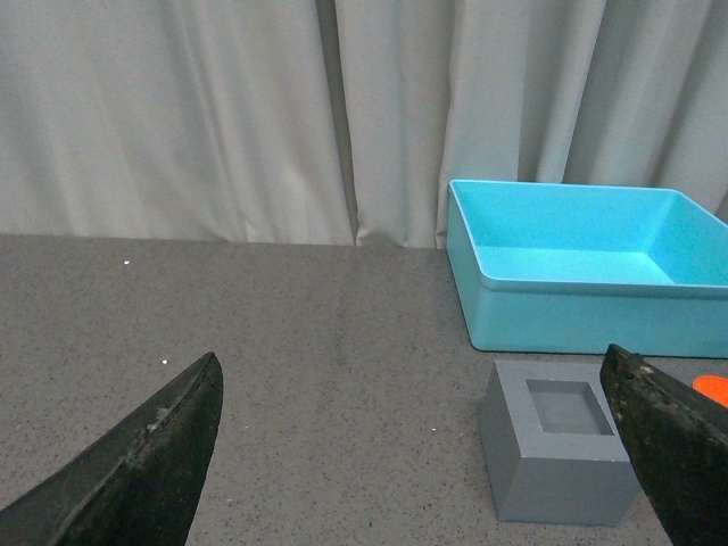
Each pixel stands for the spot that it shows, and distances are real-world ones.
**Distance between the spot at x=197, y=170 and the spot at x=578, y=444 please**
around 554 mm

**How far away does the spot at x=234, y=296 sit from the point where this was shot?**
around 562 mm

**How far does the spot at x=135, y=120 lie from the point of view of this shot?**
around 572 mm

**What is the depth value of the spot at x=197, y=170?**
around 620 mm

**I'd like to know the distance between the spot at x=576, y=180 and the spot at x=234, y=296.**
around 500 mm

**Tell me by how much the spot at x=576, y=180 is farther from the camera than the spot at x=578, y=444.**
around 344 mm

